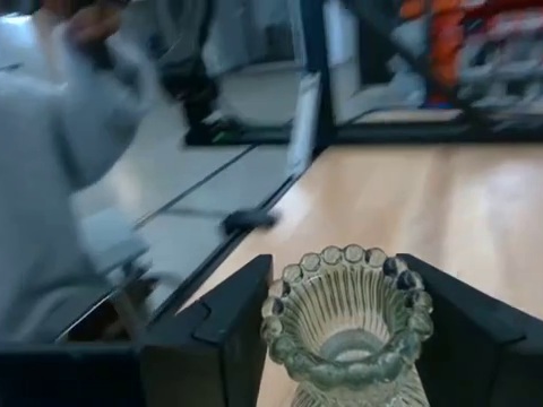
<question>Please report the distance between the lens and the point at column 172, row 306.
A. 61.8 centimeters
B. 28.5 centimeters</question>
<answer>B.</answer>
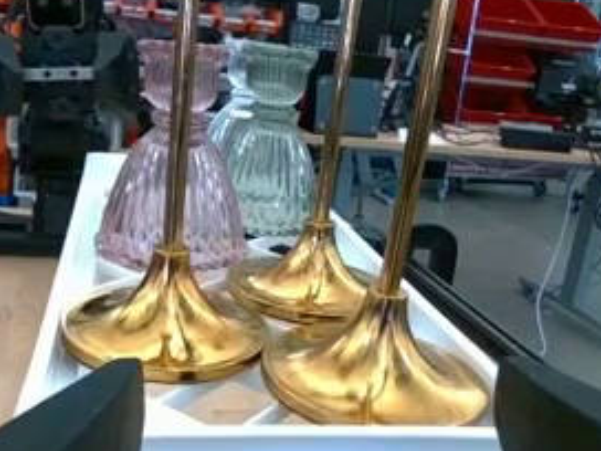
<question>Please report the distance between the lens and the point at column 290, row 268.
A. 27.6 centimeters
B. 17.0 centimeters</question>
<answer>A.</answer>
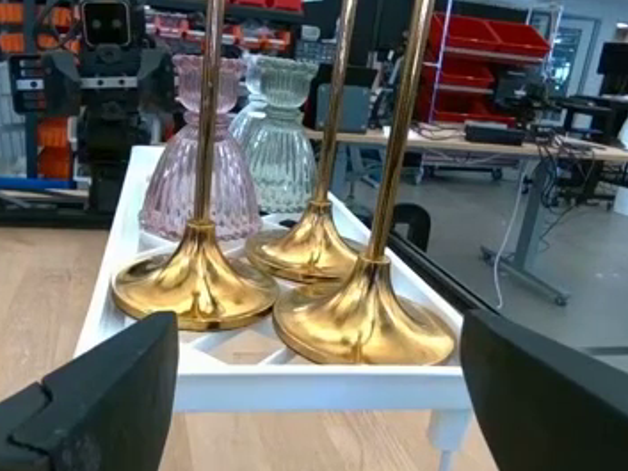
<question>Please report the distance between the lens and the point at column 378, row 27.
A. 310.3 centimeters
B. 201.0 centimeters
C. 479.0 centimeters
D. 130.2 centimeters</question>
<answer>C.</answer>
